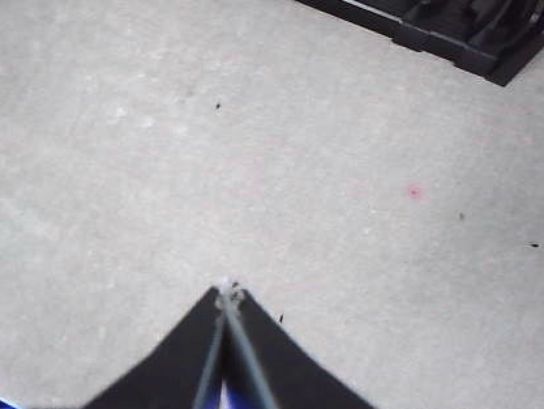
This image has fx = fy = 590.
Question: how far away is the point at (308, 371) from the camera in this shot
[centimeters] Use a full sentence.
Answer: Relative to the camera, the point at (308, 371) sits at a depth of 9.3 centimetres.

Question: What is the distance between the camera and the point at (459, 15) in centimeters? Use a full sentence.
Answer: The camera sees the point at (459, 15) at a depth of 45.5 centimetres.

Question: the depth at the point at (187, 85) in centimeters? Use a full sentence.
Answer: The distance from the camera to the point at (187, 85) is 45.0 centimetres.

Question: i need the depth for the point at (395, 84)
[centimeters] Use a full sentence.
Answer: Looking through the camera, the point at (395, 84) is about 45.5 centimetres away.

